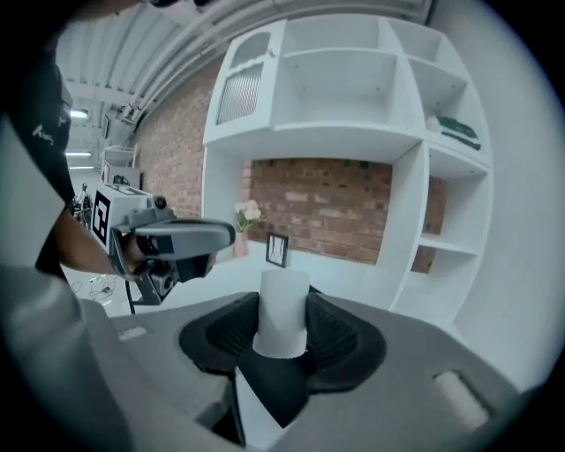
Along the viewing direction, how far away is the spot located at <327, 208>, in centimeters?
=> 63.4 centimetres
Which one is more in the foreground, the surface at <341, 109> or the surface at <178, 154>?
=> the surface at <341, 109>
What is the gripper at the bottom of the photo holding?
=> The gripper is holding a white cylindrical object.
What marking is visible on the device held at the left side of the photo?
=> The device bears a black-and-white square marker.
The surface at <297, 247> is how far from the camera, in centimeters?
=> 72.0 centimetres
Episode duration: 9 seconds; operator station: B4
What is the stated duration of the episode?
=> The stated duration of the episode is 9 seconds.
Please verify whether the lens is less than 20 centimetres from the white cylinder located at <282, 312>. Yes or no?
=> yes
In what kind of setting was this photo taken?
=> An indoor room with white shelving
